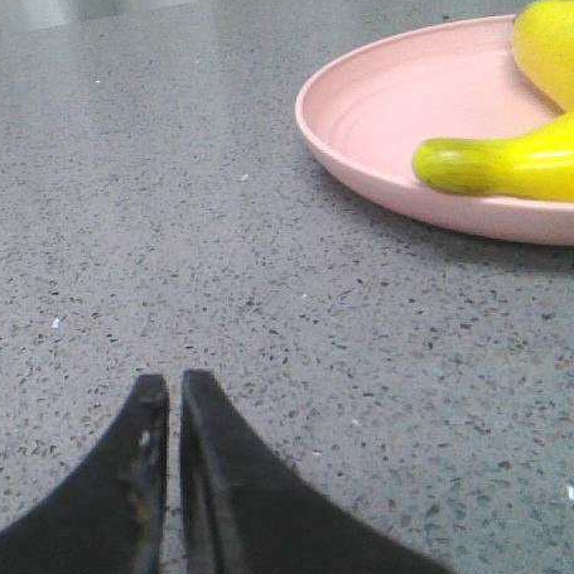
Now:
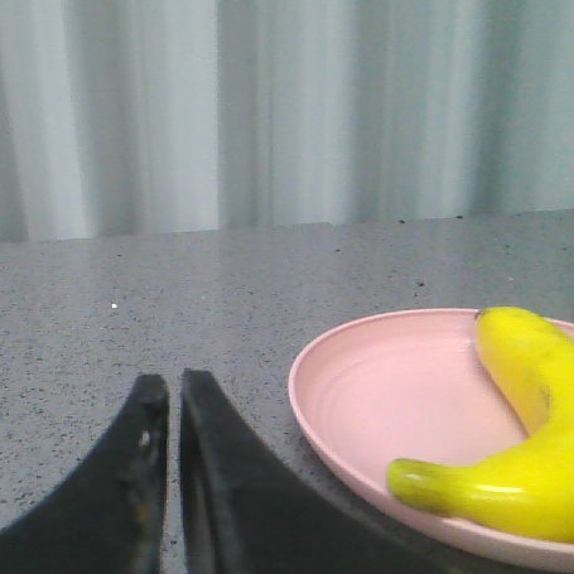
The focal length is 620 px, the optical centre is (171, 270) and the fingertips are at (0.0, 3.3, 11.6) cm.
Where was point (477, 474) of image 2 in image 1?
[521, 145]
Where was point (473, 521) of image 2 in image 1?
[518, 195]
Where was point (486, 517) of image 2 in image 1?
[534, 188]
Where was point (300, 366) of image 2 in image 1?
[310, 91]
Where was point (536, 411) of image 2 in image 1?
out of view
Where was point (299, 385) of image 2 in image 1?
[309, 109]
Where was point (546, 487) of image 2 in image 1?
out of view
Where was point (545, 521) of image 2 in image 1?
out of view
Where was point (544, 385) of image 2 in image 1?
out of view
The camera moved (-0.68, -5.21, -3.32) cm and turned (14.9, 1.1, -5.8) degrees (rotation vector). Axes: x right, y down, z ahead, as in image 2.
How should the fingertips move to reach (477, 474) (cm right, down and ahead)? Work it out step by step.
Same point in image 1: (521, 145)
Lens distortion: small
Without the rotation = (521, 145) rotated by (-14.9, -1.1, 5.8) degrees = (504, 343)
Shift in y = 343 - 474 = -131 px
Pixels from centre = 343 - 270 = 73 px
Depth = (focal length × move down - pixels from centre × move ahead) / shift = (620 × (-5.21) - 73 × (-3.32)) / (-131) = (-3230.2 - (-242.36)) / (-131) = -2987.84 / (-131) = 22.8 cm
Right of the camera ≈ 11.1 cm
Down from the camera ≈ 7.4 cm
Offset = (right, down, depth) - fingertips = (11.1, 7.4, 22.8) - (0.0, 3.3, 11.6) = (11.1, 4.1, 11.2) cm
If I closed now, would that point be between the fingertips? no
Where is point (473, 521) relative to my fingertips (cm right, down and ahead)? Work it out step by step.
Same point in image 1: (518, 195)
Lens distortion: small
Without the rotation = (518, 195) rotated by (-14.9, -1.1, 5.8) degrees = (503, 392)
Shift in y = 392 - 521 = -129 px
Pixels from centre = 392 - 270 = 122 px
Depth = (focal length × move down - pixels from centre × move ahead) / shift = (620 × (-5.21) - 122 × (-3.32)) / (-129) = (-3230.2 - (-405.04)) / (-129) = -2825.16 / (-129) = 21.9 cm
Right of the camera ≈ 10.5 cm
Down from the camera ≈ 8.8 cm
Offset = (right, down, depth) - fingertips = (10.5, 8.8, 21.9) - (0.0, 3.3, 11.6) = (10.5, 5.5, 10.3) cm
If I closed now, would that point be between the fingertips? no
